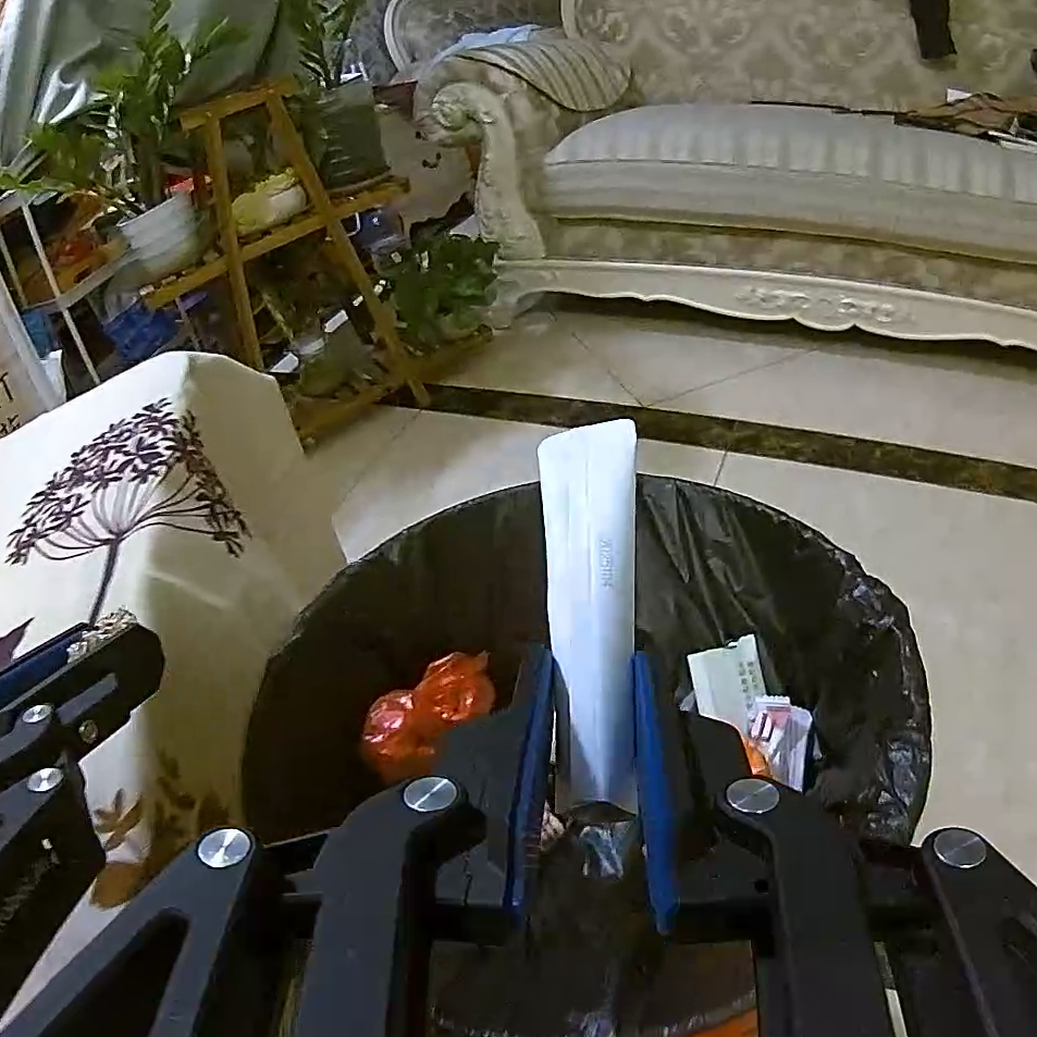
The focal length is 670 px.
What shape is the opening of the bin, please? The opening of the bin is round.
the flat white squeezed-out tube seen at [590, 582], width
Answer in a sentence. I'd estimate 1.6 centimetres.
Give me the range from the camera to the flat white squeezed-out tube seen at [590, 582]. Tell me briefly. Maybe 12.8 centimetres.
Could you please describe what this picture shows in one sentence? A gripper holds a flat white item above a bin lined with a black bag, in a living room with an ornate cream sofa, potted plants on a wooden stand and a floral-patterned cloth.
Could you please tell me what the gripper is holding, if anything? The gripper is holding a long, flat white item that looks like an empty tube or packet.
